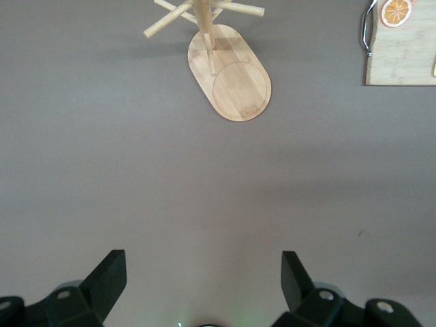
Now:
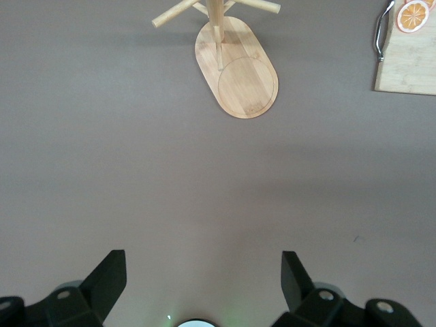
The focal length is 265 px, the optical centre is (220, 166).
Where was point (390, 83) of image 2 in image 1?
[380, 77]
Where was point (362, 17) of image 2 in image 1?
[347, 15]
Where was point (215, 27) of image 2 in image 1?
[205, 35]
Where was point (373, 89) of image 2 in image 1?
[364, 84]
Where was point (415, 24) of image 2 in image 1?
[399, 18]
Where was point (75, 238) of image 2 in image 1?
[82, 250]
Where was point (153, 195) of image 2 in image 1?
[156, 203]
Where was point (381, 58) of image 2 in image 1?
[369, 54]
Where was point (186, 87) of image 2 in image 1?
[181, 95]
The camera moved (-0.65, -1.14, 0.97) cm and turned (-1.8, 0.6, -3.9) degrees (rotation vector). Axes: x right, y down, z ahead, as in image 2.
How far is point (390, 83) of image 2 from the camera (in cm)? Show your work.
Same point in image 1: (380, 77)
Lens distortion: small
With the camera's turn undone = (380, 77) rotated by (1.8, -0.6, 3.9) degrees = (384, 79)
Disparity in x = 384 - 390 = -6 px, too small to triangulate
Estimated depth ≈ 55.5 cm
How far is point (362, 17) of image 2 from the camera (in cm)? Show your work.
Same point in image 1: (347, 15)
Lens distortion: small
With the camera's turn undone = (347, 15) rotated by (1.8, -0.6, 3.9) degrees = (356, 14)
Disparity in x = 356 - 362 = -6 px, too small to triangulate
Estimated depth ≈ 54.4 cm
